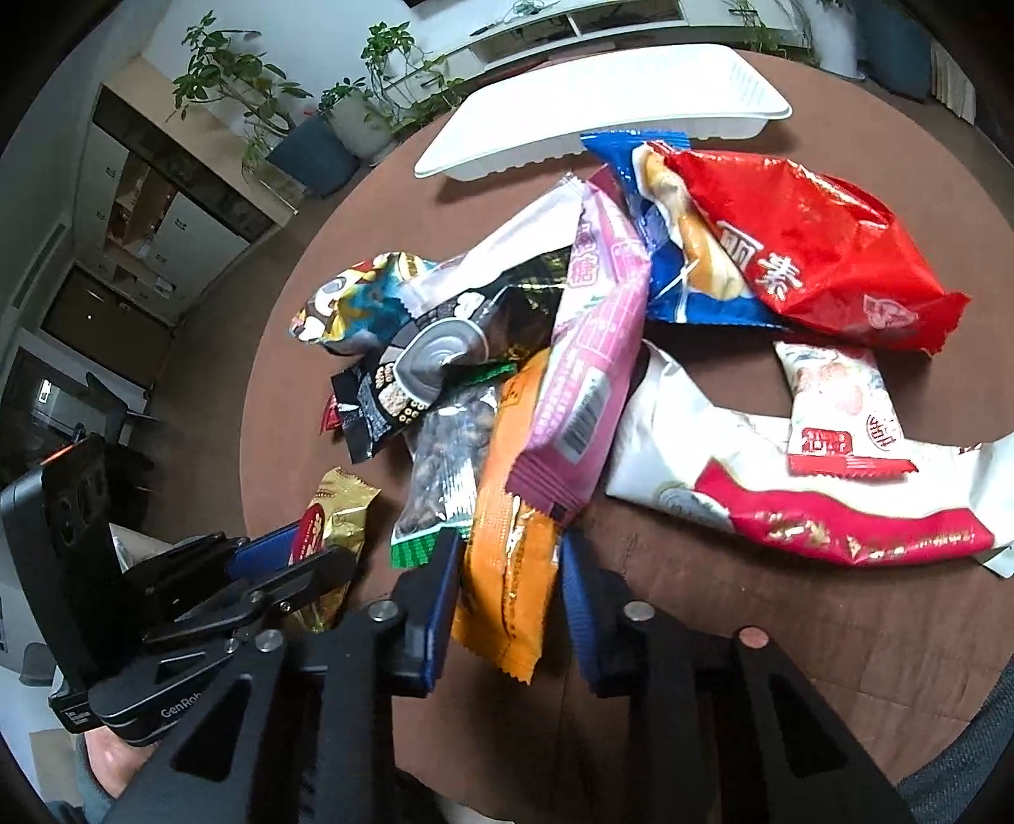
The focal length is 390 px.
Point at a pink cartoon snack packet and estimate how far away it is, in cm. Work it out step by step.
Location: (600, 315)
Edges: (551, 338), (634, 361)
Apparent span = √((634 - 551)² + (361 - 338)²) = 86 px
Real span ≈ 2.3 cm
Depth = focal length · real span / apparent span = 390 · 2.3 / 86 = 10.4 cm
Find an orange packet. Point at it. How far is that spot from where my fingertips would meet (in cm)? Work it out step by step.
Where the fingertips would meet: at (512, 547), depth ≈ 12.9 cm
Orange packet: at (508, 573), depth ≈ 9.7 cm
Ahead = object depth - fingertip depth = 9.7 - 12.9 = -3.2 cm
Right of the fingertips ≈ -0.1 cm
Down from the fingertips ≈ -0.2 cm
Total distance = √(ahead² + right² + down²) = √((-3.2)² + (-0.1)² + (-0.2)²) = 3.2 cm
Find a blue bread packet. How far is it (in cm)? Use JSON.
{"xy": [698, 284], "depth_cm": 10.7}
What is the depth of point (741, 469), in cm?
8.3
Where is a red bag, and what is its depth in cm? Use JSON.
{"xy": [779, 218], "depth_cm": 8.5}
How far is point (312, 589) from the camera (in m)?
0.123
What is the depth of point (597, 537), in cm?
11.3
